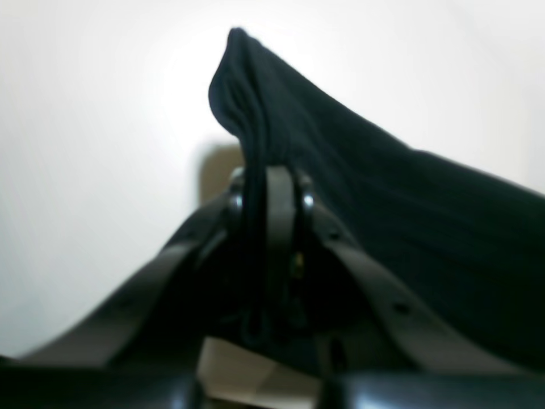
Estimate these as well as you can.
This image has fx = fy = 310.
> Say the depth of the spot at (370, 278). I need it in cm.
7.1 cm
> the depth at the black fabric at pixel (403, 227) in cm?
23.6 cm
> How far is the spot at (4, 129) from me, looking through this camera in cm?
20.2 cm
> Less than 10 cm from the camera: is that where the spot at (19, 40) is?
No
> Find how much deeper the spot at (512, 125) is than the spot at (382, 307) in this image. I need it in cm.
24.4 cm
